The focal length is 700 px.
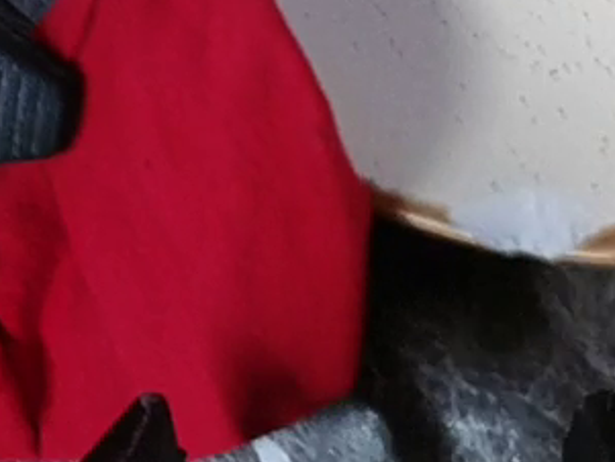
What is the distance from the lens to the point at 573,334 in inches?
3.65

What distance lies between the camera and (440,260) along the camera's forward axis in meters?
0.11

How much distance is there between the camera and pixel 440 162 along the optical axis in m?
0.09

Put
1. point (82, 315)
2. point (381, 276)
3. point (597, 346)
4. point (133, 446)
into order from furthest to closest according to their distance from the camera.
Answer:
point (82, 315) > point (381, 276) > point (597, 346) > point (133, 446)

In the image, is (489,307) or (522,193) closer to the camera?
(522,193)

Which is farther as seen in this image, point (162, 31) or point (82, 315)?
point (82, 315)

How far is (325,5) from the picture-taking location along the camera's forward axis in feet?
0.34

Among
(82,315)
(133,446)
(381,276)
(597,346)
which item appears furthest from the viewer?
(82,315)

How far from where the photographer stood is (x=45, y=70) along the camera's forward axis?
4.35 inches

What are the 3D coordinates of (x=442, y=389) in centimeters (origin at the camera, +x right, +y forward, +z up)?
(2.0, 10.4, -2.4)

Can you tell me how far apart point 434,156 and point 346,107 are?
0.02 metres

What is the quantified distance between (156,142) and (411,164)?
4.0 centimetres

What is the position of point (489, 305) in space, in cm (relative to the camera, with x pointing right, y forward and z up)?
(2.7, 10.0, -1.1)

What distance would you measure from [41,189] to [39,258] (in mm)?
16

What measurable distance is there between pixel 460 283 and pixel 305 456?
0.04 meters

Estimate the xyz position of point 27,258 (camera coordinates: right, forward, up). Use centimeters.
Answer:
(-6.3, 14.9, -0.7)

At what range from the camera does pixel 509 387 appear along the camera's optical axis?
0.10m

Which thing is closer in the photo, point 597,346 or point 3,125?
point 597,346

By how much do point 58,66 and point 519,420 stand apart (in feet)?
0.30

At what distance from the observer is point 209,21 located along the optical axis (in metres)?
0.10

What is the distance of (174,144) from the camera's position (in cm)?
10.2

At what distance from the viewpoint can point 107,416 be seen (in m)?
0.14

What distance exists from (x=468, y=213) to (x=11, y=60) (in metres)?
0.08
